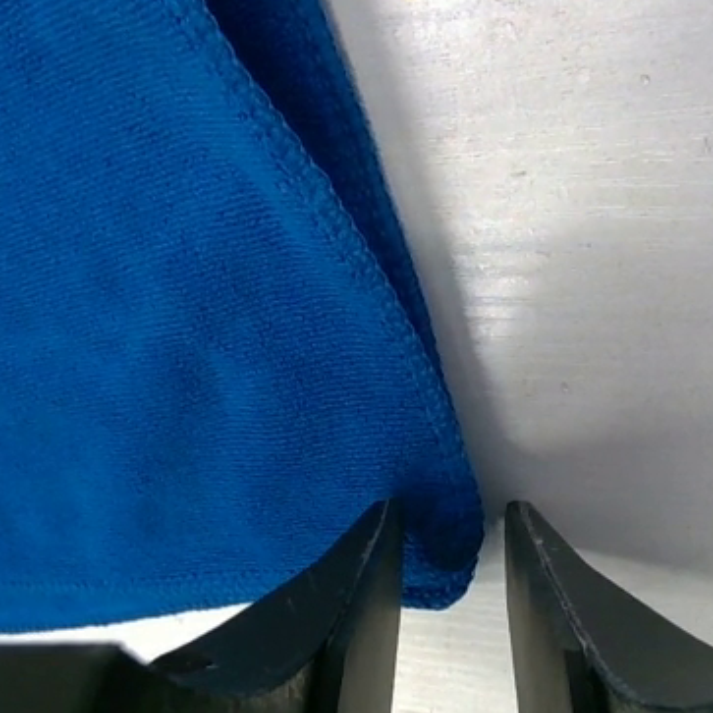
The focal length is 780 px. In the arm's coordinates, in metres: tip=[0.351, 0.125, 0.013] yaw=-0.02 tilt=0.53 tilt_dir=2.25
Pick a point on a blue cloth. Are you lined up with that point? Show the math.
Blue cloth: at (126, 364)
Where the gripper would land: (452, 519)
Offset right in the image ≈ -0.070 m
Offset up in the image ≈ 0.024 m
Image right, in the arm's axes = (cos(yaw), sin(yaw)) = (cos(-0.02), sin(-0.02)) = (1.000, -0.020)
Image up, in the arm's axes = (-sin(yaw), cos(yaw)) = (0.020, 1.000)
Move = offset right × image right + offset up × image up = -0.070 × (1.000, -0.020) + 0.024 × (0.020, 1.000) = (-0.070, 0.025) m
Goal = tip + move = (0.351, 0.125) + (-0.070, 0.025) = (0.281, 0.150) m
Length of the move = √((-0.070)² + 0.025²) = 0.074 m
Lined up (within 0.02 m)? 0.074 ≥ 0.02, so no
